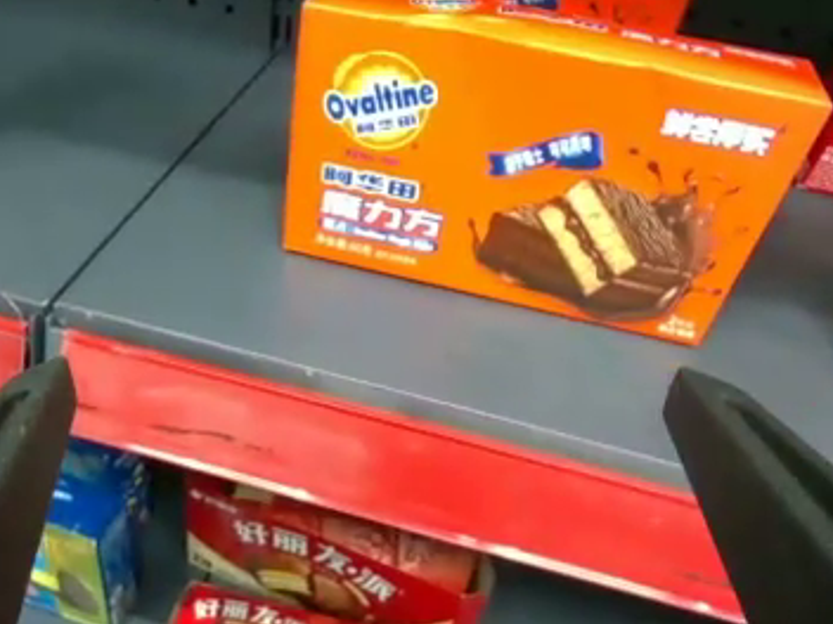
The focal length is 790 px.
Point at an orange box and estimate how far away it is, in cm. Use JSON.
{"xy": [550, 152], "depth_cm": 28.3}
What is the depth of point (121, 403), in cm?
30.1
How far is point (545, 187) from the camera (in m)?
0.292
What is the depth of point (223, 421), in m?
0.295
